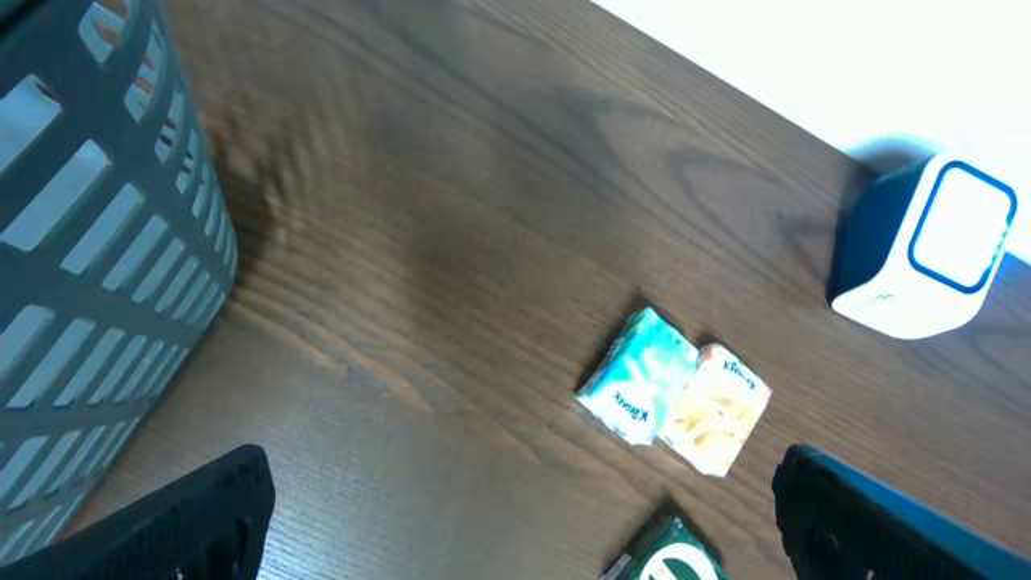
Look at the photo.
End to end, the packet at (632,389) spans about 75 mm.
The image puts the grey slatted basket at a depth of 183 mm.
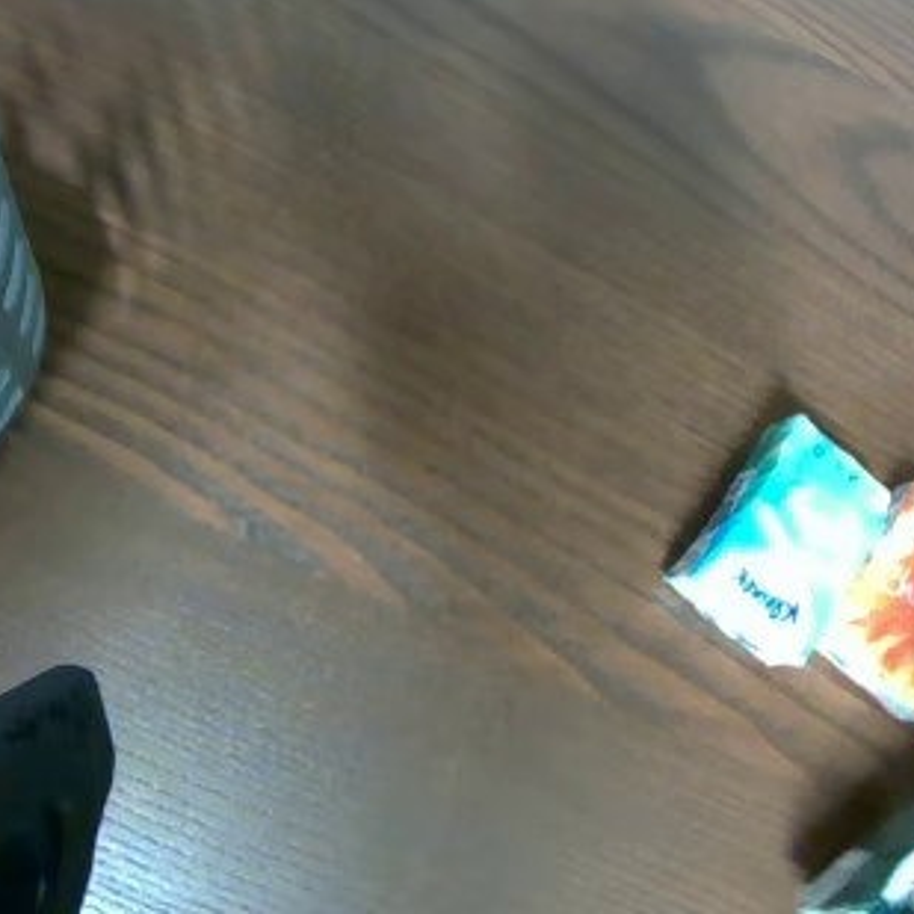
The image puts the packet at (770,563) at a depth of 329 mm.
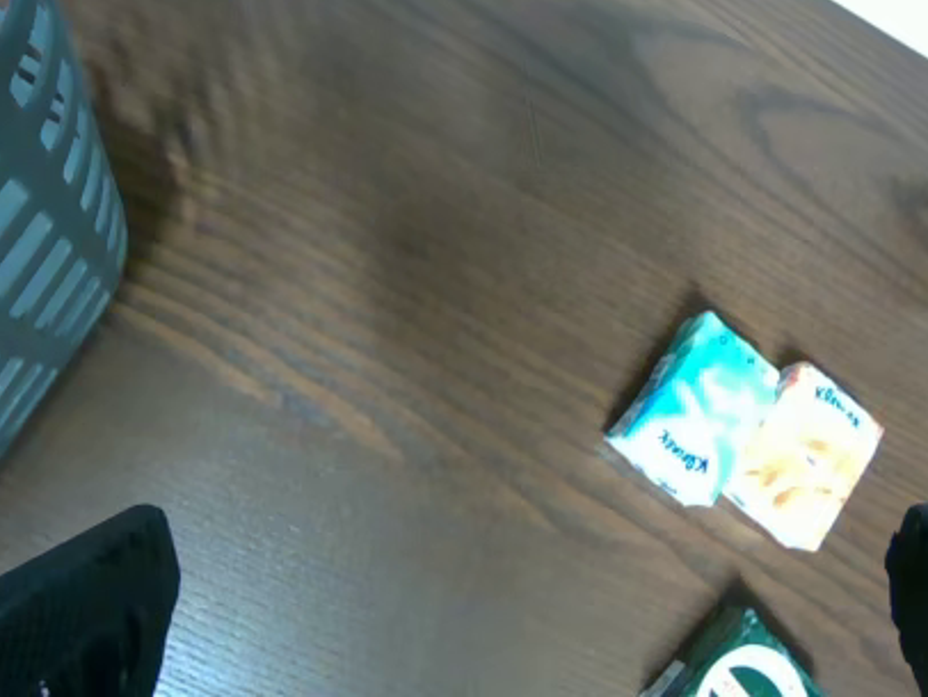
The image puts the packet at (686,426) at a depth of 329 mm.
